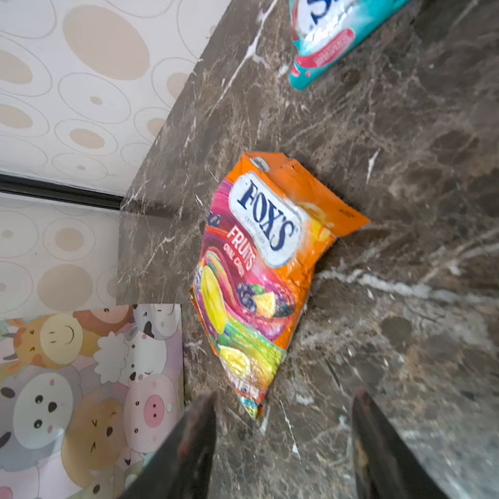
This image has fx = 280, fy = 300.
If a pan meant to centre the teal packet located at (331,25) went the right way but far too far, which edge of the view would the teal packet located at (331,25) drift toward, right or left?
left

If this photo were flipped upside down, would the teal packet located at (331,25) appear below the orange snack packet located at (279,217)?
yes

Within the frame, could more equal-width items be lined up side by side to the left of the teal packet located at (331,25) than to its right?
yes

